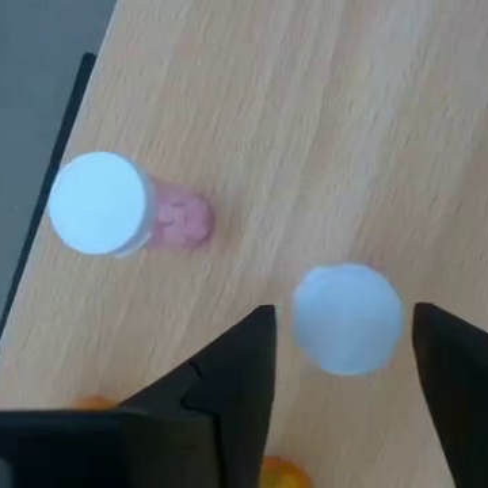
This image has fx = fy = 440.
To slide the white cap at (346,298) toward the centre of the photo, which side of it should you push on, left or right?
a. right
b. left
a.
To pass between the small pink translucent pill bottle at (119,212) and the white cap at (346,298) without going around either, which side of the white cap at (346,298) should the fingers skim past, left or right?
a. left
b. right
a.
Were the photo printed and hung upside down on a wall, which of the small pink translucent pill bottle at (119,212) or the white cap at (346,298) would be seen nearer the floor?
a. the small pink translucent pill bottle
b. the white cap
a.
